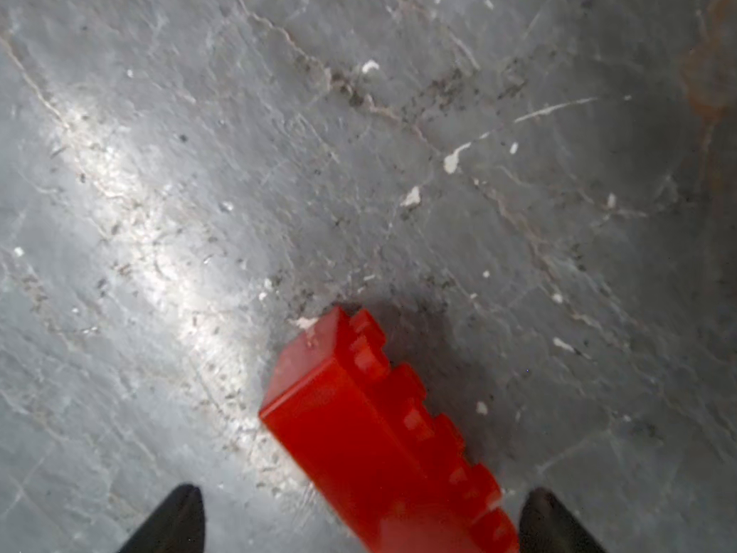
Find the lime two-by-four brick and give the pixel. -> I don't see the lime two-by-four brick anywhere in the frame.
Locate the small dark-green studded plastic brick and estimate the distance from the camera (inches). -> I can't tell, because I don't see any small dark-green studded plastic brick.
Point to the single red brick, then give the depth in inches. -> (390, 475), 3.7 inches
